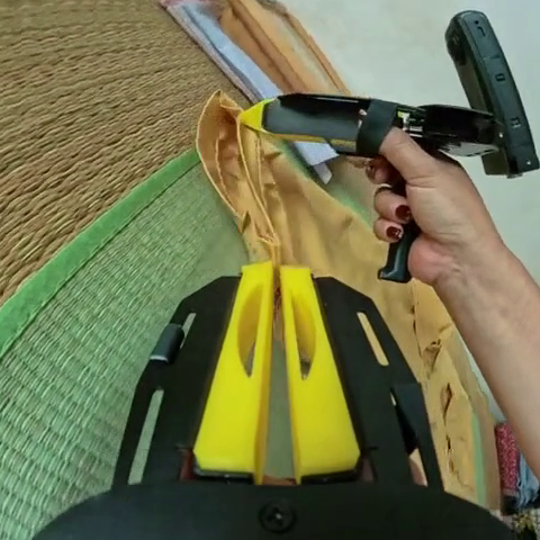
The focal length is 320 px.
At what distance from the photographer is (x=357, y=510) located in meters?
0.045

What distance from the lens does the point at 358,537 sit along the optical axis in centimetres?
4.1

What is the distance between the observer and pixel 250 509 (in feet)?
0.152

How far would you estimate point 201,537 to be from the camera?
0.042 m
